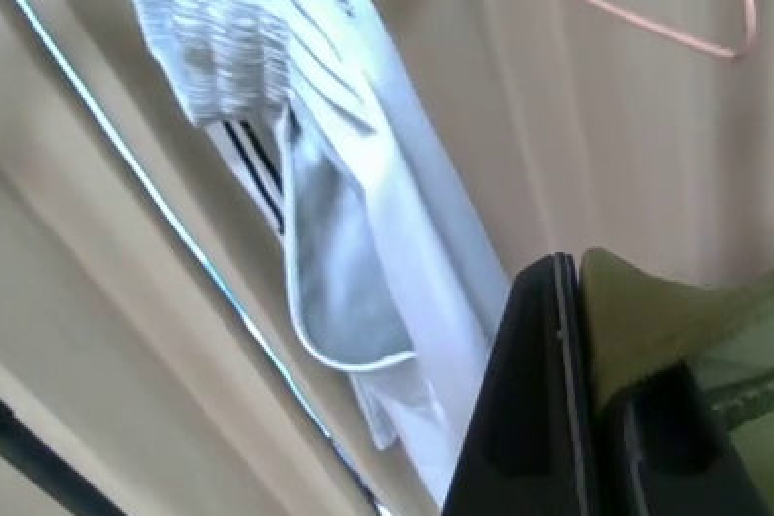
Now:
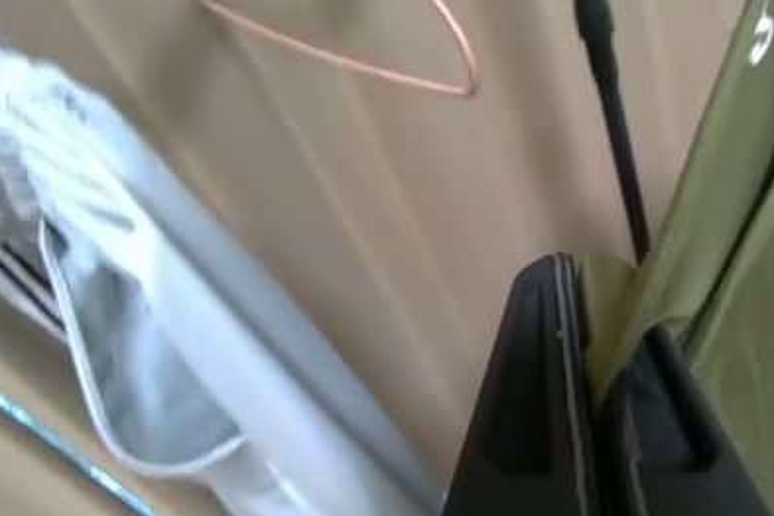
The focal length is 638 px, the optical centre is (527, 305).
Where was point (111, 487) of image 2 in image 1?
[268, 353]
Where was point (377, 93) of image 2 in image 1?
[589, 37]
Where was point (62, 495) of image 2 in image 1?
[228, 349]
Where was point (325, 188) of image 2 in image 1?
[516, 122]
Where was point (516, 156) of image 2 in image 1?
[711, 128]
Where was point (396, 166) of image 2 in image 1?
[588, 114]
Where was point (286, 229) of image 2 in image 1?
[470, 155]
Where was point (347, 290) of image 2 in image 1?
[511, 226]
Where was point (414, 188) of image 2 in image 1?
[600, 140]
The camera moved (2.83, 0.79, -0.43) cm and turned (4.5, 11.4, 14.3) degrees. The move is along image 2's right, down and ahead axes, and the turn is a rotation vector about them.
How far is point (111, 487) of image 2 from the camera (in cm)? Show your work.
Same point in image 1: (268, 353)
Lens distortion: too large to triangulate
Depth ~ 62.7 cm
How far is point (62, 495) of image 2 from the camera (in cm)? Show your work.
Same point in image 1: (228, 349)
Lens distortion: too large to triangulate
Depth ~ 60.8 cm
